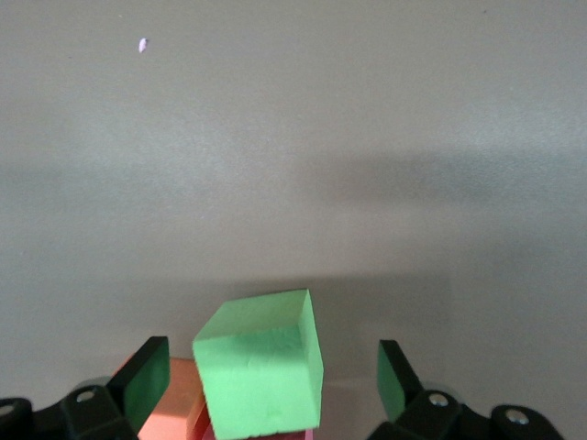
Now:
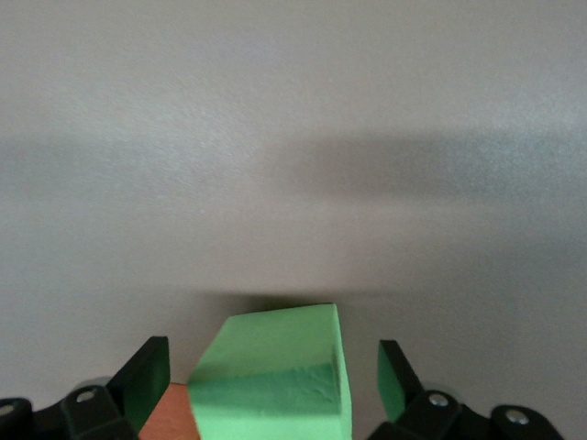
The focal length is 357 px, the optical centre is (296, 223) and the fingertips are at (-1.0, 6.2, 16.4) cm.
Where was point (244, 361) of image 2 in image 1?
[235, 328]
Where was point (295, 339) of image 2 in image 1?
[275, 312]
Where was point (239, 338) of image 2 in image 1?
[232, 315]
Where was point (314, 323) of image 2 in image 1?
[290, 302]
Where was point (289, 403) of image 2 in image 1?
[268, 356]
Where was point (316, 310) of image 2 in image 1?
[293, 294]
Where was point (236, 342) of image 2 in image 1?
[229, 318]
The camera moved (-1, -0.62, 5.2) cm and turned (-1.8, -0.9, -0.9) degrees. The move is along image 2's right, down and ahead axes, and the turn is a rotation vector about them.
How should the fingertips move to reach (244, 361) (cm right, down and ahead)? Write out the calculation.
In image 1: (235, 328)
Lens distortion: small
With the camera's turn undone = (235, 328) rotated by (1.8, 0.9, 0.9) degrees = (240, 315)
Shift in y = 315 - 361 = -46 px
Pixels from centre = 315 - 223 = 92 px
Depth = (focal length · move down - pixels from centre · move ahead) / shift = (357 · (-0.62) - 92 · 5.2) / (-46) = (-221.34 - 478.4) / (-46) = -699.74 / (-46) = 15.2 cm
Right of the camera = (x - centre x) · depth / focal length = (244 - 296) · 15.2 / 357 = -2.2 cm
Down from the camera = (y - centre y) · depth / focal length = (361 - 223) · 15.2 / 357 = 5.9 cm
From the fingertips = (right, down, depth) - fingertips = (-2.2, 5.9, 15.2) - (-1.0, 6.2, 16.4) = (-1.2, -0.3, -1.2) cm
Is that point where the fingertips would close? yes
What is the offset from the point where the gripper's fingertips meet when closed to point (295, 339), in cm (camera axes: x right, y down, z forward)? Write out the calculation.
In image 1: (275, 312)
Lens distortion: small
With the camera's turn undone = (275, 312) rotated by (1.8, 0.9, 0.9) degrees = (279, 300)
Shift in y = 300 - 339 = -39 px
Pixels from centre = 300 - 223 = 77 px
Depth = (focal length · move down - pixels from centre · move ahead) / shift = (357 · (-0.62) - 77 · 5.2) / (-39) = (-221.34 - 400.4) / (-39) = -621.74 / (-39) = 15.9 cm
Right of the camera = (x - centre x) · depth / focal length = (295 - 296) · 15.9 / 357 = 0.0 cm
Down from the camera = (y - centre y) · depth / focal length = (339 - 223) · 15.9 / 357 = 5.2 cm
From the fingertips = (right, down, depth) - fingertips = (0.0, 5.2, 15.9) - (-1.0, 6.2, 16.4) = (1.0, -1.0, -0.5) cm
Is that point where the fingertips would close? maybe
